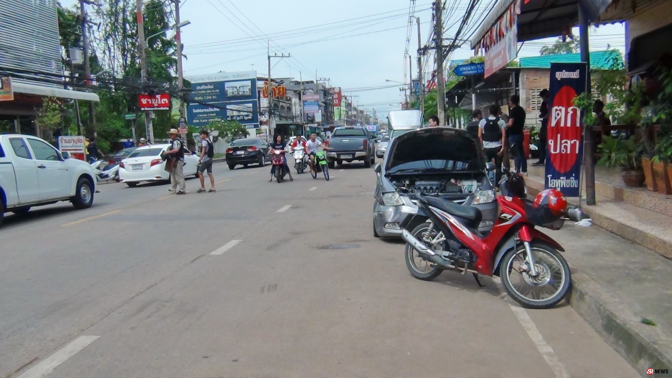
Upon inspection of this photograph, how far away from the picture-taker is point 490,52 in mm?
14102

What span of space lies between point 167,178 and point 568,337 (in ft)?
65.5

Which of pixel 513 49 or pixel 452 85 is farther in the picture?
pixel 452 85

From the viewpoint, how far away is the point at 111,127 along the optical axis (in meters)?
45.8

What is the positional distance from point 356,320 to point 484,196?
3932mm

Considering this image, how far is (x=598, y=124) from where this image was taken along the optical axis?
10.4 metres

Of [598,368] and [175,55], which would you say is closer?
[598,368]

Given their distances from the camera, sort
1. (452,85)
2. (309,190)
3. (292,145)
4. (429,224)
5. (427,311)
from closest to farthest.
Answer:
1. (427,311)
2. (429,224)
3. (309,190)
4. (292,145)
5. (452,85)

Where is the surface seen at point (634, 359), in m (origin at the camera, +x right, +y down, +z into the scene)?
(2.14, 1.22, 4.27)

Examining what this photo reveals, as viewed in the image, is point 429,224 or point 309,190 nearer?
point 429,224

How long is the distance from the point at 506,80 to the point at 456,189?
21.2m

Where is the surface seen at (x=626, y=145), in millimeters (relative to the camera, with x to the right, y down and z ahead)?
(4560, -675, 9344)

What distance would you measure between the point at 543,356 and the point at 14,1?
29422 mm

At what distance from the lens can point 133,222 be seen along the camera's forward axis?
11797 mm

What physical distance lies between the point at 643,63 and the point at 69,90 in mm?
24783

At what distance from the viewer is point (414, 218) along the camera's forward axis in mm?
7898

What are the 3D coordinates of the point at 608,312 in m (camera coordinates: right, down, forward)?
(2.22, 1.00, 4.84)

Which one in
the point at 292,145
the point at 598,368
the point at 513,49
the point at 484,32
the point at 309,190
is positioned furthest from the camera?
the point at 292,145

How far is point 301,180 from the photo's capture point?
20938mm

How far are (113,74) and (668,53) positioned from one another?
171ft

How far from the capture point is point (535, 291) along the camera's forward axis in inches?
223

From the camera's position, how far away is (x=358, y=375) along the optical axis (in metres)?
4.10

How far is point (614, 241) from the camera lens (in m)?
7.62
